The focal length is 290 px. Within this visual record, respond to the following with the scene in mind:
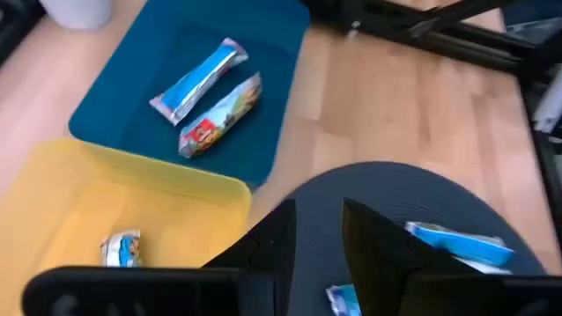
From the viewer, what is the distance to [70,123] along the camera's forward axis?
9.81 inches

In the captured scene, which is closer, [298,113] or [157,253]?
[157,253]

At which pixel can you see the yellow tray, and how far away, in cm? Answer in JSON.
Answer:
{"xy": [79, 202], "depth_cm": 28.7}

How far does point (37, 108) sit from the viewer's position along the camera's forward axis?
32.3 cm

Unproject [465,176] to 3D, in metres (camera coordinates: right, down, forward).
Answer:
(0.249, 0.025, 0.379)

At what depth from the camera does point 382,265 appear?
0.221ft

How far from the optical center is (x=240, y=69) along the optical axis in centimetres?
39.4

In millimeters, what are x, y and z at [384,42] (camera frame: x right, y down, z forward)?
(170, -190, 467)

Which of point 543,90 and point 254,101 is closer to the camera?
point 254,101

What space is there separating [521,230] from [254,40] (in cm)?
44.1

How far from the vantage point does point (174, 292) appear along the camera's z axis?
0.035 m

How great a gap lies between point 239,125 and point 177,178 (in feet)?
0.367

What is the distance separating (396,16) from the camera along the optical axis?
0.469 meters

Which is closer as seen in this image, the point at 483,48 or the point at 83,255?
the point at 83,255

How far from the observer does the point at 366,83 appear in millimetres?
422

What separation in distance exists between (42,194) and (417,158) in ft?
1.360

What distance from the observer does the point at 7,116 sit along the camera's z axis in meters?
0.314

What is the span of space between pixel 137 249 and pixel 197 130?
0.133 metres
